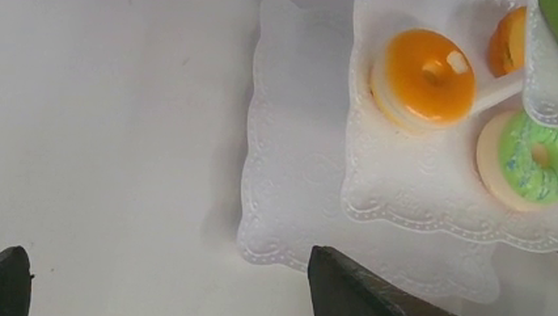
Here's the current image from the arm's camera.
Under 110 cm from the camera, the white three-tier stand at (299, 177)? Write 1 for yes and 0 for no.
1

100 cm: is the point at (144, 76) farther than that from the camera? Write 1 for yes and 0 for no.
0

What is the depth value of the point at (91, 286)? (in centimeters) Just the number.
40.9

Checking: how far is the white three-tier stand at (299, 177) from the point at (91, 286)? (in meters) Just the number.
0.200

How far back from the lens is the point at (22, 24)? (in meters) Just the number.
0.443

